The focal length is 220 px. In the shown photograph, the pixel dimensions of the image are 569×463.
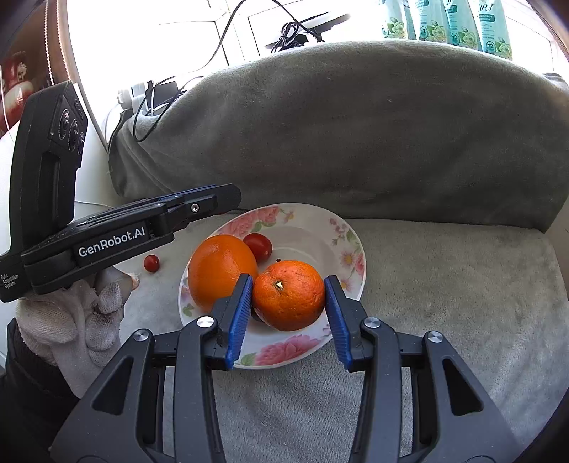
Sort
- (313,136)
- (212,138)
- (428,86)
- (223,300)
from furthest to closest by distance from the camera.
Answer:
(212,138)
(313,136)
(428,86)
(223,300)

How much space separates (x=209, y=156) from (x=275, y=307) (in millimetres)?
211

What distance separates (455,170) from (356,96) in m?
0.120

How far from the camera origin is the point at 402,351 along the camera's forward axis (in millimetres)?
64

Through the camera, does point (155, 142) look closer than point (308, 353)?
No

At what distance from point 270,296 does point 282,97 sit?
0.169 metres

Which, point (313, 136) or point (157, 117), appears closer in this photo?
point (313, 136)

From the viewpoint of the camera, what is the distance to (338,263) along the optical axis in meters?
0.189

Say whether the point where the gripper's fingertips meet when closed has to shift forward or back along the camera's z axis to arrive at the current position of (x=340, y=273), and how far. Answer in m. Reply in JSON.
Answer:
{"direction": "forward", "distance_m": 0.051}

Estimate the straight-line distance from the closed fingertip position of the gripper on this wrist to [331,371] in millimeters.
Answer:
82

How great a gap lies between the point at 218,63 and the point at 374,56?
94.6 centimetres

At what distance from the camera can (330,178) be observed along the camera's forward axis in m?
0.234

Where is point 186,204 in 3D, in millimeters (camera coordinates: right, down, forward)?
(-55, -11, 112)

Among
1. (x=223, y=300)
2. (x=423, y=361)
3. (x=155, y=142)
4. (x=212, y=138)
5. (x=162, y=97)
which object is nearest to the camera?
(x=423, y=361)

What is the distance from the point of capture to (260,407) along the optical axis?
12.2 centimetres

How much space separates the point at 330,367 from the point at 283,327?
0.076 meters

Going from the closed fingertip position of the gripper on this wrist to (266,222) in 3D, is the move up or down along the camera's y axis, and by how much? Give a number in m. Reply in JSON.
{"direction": "up", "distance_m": 0.039}

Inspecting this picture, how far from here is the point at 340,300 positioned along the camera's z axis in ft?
0.311

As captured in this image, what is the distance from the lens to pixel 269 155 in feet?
0.748

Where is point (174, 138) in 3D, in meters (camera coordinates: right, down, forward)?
(-0.145, -0.112, 0.243)

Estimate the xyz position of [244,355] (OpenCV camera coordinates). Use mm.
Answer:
(-31, 97, 140)

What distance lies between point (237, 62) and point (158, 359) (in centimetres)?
109.3

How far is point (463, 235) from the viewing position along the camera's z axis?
185mm

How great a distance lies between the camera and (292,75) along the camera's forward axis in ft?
0.535

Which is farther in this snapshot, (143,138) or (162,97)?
(162,97)

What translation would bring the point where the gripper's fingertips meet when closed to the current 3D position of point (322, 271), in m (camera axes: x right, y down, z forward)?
(0.033, 0.007, 0.070)

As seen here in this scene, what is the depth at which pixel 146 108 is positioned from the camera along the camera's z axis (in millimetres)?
269
